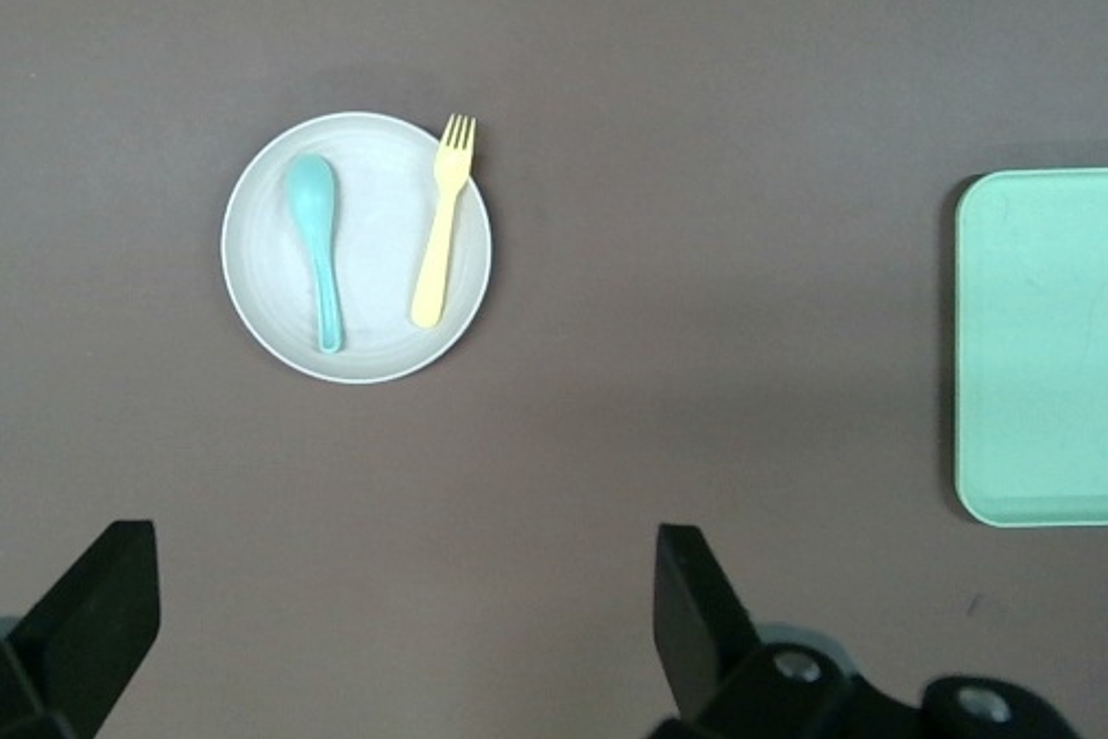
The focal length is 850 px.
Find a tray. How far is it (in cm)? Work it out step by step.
Location: (1054, 347)
Endpoints: (1052, 171), (1052, 526)
Apparent size = 526 - 171 = 355 px
Actual size ≈ 26.5 cm
Depth = focal length · actual size / apparent size = 850 · 26.5 / 355 = 63.5 cm
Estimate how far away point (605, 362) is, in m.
0.636
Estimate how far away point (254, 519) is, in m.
0.647
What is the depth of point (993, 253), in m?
0.620
